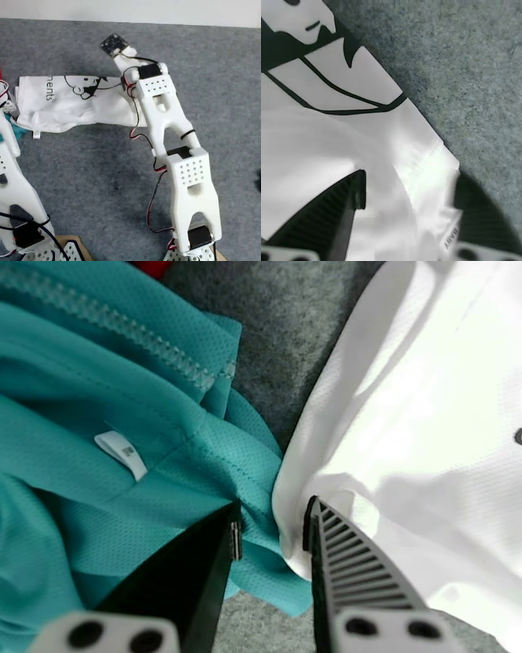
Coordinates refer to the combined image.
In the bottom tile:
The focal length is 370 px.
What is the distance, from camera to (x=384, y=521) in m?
0.139

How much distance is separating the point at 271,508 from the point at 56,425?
2.87 inches

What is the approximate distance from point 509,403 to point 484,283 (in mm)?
41

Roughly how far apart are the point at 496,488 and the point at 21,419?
0.153 meters

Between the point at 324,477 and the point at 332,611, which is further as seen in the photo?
the point at 324,477

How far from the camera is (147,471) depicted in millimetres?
118

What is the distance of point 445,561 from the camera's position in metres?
0.142

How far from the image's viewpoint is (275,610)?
0.170 meters

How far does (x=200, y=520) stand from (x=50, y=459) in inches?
1.80

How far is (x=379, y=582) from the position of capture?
0.089m

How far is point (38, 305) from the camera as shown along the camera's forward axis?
0.302ft

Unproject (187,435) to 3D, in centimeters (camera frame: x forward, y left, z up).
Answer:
(11.4, 2.1, 0.6)

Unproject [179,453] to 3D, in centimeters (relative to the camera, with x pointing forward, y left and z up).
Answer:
(11.9, 2.5, 0.0)

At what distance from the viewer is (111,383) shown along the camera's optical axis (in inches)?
4.04

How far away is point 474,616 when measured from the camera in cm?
14.8

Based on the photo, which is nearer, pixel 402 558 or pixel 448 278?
pixel 448 278
